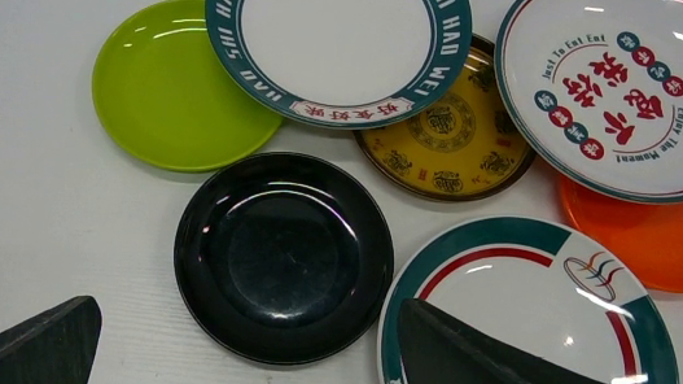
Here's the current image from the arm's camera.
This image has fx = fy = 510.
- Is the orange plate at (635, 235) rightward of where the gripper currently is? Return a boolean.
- true
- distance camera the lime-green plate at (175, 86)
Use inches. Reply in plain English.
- I'd say 15.5 in.
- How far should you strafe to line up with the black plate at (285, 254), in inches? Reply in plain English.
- For the black plate at (285, 254): 0.7 in right.
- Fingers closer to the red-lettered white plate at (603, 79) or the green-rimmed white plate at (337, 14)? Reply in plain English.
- The green-rimmed white plate.
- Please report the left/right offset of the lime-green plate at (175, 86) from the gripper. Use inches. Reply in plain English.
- Should be 2.7 in left.
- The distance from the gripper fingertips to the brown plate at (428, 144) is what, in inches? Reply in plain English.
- 11.3 in.
